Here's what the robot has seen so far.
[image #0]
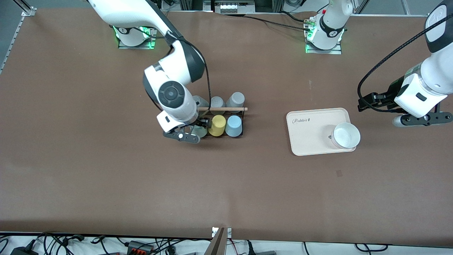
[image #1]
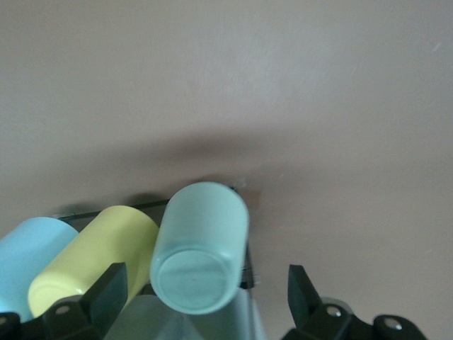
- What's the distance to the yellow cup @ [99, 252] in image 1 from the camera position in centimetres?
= 19.9
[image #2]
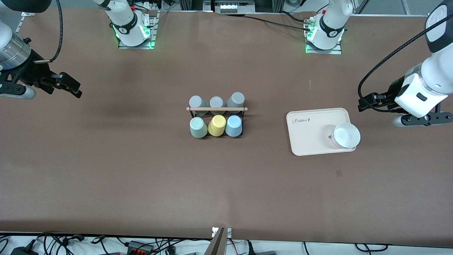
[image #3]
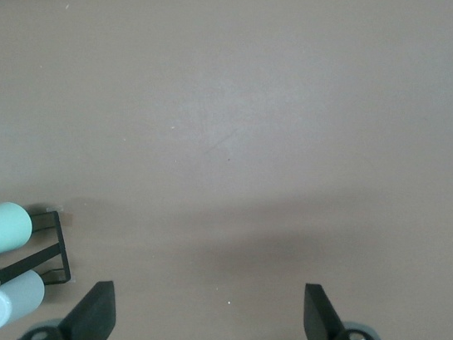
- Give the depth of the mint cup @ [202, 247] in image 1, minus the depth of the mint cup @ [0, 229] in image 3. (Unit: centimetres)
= -29.2
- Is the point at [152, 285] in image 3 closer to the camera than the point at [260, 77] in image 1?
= no
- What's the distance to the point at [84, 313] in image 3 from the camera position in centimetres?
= 12.2
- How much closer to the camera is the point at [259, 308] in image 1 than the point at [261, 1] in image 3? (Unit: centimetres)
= 18.0
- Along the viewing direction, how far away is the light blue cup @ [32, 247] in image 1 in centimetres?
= 21.9
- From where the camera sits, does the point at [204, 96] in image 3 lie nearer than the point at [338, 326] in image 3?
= no
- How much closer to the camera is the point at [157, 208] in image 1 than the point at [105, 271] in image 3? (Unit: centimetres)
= 26.6
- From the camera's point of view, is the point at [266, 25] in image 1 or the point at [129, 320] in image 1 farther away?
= point at [266, 25] in image 1
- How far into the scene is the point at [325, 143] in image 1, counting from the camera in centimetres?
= 30.6
